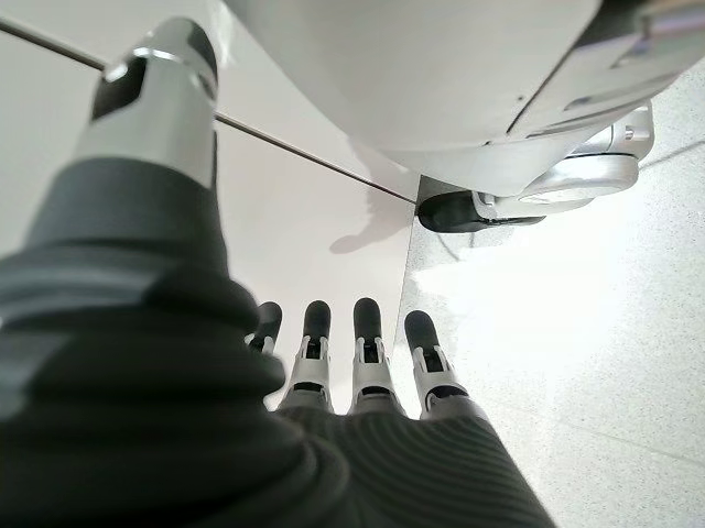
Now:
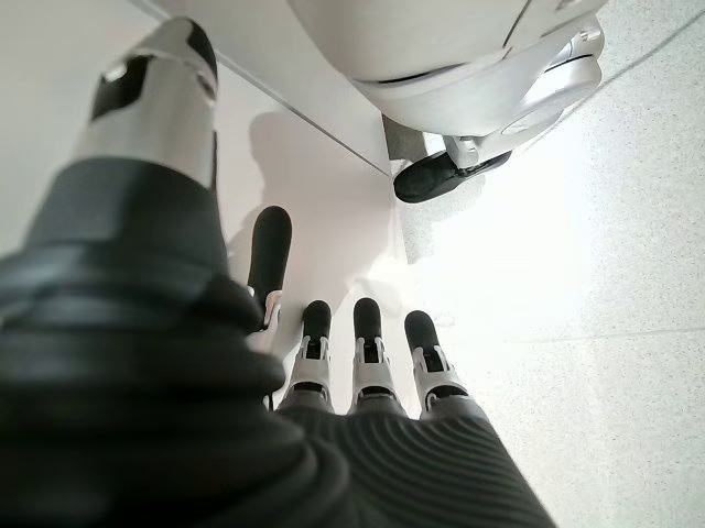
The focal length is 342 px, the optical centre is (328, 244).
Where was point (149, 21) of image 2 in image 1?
hidden
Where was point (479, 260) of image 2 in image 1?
[476, 308]
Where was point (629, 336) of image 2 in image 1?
[594, 433]
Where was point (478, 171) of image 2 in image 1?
[505, 223]
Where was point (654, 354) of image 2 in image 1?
[612, 460]
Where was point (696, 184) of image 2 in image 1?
out of view
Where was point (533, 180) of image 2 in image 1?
[558, 251]
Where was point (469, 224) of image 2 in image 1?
[479, 271]
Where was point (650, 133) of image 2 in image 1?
[697, 245]
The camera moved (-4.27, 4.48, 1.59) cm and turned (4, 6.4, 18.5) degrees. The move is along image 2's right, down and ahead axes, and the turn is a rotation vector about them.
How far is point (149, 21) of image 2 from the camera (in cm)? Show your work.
In image 1: hidden, so can't triangulate
Estimated depth ≈ 10.5 cm
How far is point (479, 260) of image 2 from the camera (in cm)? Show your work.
In image 1: (476, 308)
Lens distortion: small
Without the rotation = (476, 308) rotated by (-4, -6.4, -18.5) degrees = (450, 286)
Disparity in x = 450 − 479 = -29 px
Pixels from centre = 450 − 328 = 122 px
Depth = (focal length × move right − pixels from centre × move ahead) / disparity = (342 × (-4.27) − 122 × 1.59) / (-29) = (-1460.34 − 193.98) / (-29) = -1654.32 / (-29) = 57.0 cm
